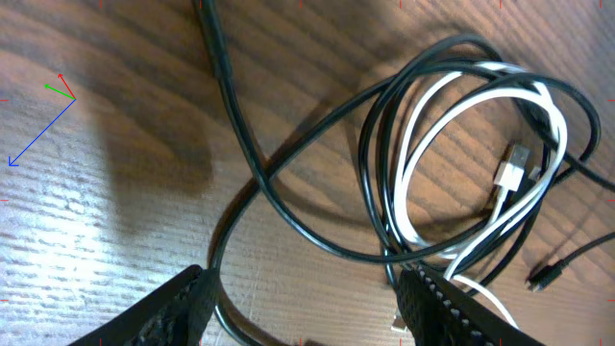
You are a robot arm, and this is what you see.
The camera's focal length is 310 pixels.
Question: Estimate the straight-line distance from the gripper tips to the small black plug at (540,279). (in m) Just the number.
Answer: 0.236

